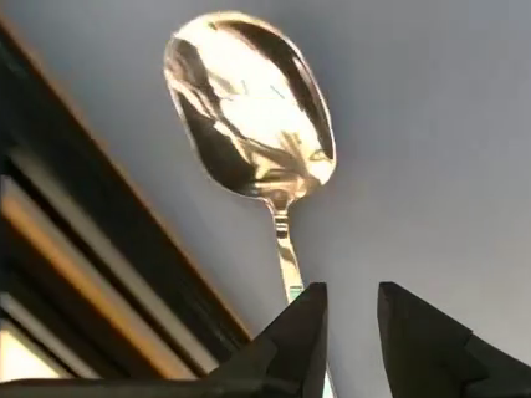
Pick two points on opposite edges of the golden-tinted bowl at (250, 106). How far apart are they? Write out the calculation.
Actual span ≈ 3.2 cm
Edge pixels: (191, 136), (313, 78)
Span in the image = √((313 - 191)² + (136 - 78)²) = 135 px
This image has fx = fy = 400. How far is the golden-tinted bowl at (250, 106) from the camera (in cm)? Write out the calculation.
Distance = focal length × actual span / span in the image = 400 × 3.2 / 135 = 9.5 cm
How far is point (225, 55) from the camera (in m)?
0.09
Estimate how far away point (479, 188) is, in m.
0.10
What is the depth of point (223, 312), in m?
0.14
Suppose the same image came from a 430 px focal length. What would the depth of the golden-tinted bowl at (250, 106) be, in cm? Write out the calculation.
Distance = focal length × actual span / span in the image = 430 × 3.2 / 135 = 10.2 cm
